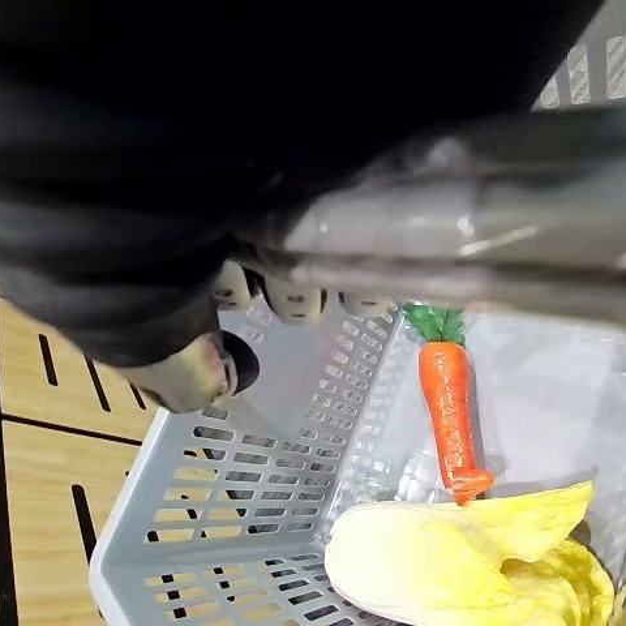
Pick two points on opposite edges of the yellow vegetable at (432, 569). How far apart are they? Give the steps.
Real span ≈ 16.4 cm
Edges: (330, 579), (591, 554)
Span in pixels = √((591 - 330)² + (579 - 554)²) = 262 px
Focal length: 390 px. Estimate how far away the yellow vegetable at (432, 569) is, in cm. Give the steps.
Distance from the camera = focal length × real span / span in pixels = 390 × 16.4 / 262 = 24.4 cm
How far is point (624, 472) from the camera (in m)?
0.253
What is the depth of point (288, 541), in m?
0.326
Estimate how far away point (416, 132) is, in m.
0.058
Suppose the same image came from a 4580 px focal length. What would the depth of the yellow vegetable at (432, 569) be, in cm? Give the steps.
Distance from the camera = focal length × real span / span in pixels = 4580 × 16.4 / 262 = 286.7 cm
